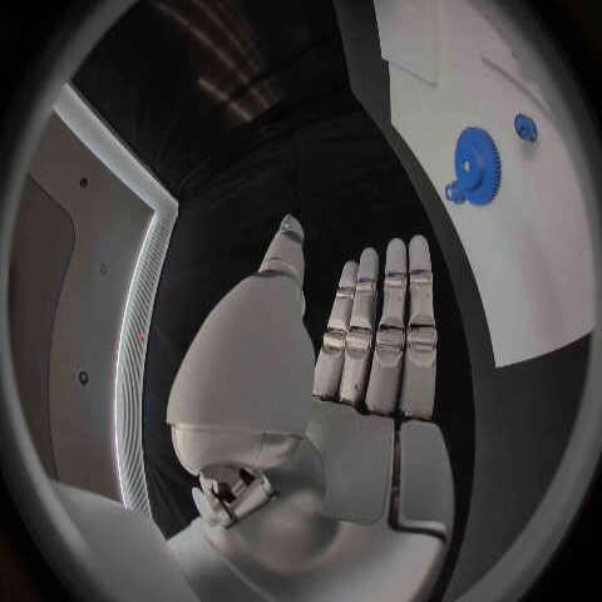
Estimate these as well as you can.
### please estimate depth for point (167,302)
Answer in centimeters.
roughly 102.0 centimetres

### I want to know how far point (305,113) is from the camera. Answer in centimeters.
roughly 102.3 centimetres

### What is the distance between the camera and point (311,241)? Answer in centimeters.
roughly 73.8 centimetres

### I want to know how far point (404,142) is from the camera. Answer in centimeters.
roughly 21.2 centimetres

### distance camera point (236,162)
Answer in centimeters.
roughly 120.1 centimetres

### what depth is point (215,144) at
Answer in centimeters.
roughly 112.8 centimetres

